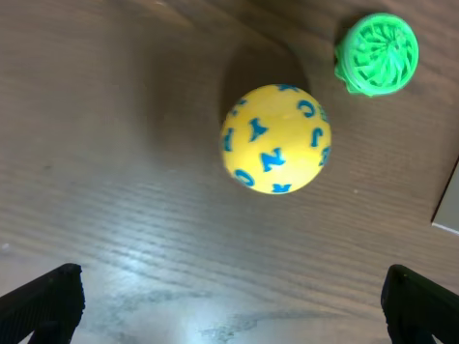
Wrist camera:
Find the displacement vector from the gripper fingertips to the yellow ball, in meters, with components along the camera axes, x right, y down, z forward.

[0.026, -0.055, 0.070]

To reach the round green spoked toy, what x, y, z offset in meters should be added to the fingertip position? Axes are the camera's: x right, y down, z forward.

[0.100, -0.114, 0.112]

